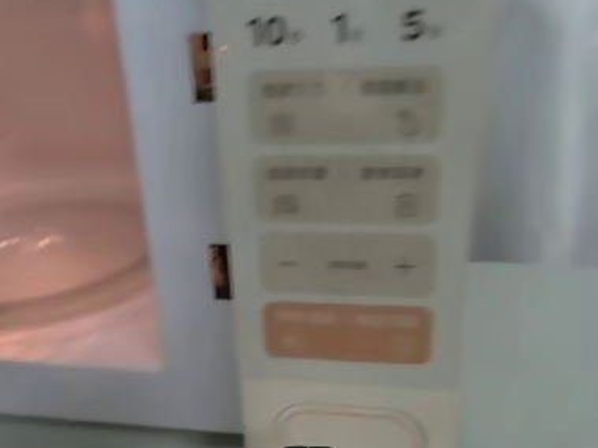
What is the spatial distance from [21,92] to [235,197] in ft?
1.287

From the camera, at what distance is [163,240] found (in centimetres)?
22.3

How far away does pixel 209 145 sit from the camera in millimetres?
205

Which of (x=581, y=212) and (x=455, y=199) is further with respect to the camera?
(x=581, y=212)

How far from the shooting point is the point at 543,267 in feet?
1.515

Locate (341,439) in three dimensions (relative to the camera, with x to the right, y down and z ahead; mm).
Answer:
(16, 83, 236)

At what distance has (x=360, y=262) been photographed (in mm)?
208

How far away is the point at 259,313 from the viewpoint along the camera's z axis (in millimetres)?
221

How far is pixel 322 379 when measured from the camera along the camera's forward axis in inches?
8.93

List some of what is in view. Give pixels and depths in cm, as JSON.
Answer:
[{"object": "button", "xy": [349, 437], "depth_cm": 23.5}]

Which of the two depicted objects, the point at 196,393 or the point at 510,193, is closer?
the point at 196,393

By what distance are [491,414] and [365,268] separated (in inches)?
5.86

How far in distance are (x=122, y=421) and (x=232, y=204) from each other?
0.136 m

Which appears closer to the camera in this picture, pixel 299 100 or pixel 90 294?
pixel 299 100

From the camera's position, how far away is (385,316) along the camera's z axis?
214 mm

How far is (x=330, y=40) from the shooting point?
0.604 feet

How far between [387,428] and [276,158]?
0.361ft

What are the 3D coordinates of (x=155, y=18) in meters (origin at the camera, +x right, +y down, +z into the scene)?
(-0.044, -0.063, 0.190)
